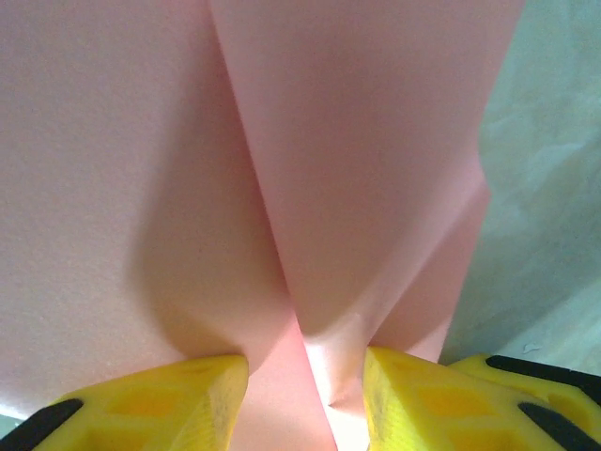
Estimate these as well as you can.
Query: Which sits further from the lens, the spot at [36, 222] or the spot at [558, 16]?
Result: the spot at [558, 16]
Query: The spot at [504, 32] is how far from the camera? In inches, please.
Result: 2.9 in
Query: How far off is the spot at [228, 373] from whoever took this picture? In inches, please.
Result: 3.3 in
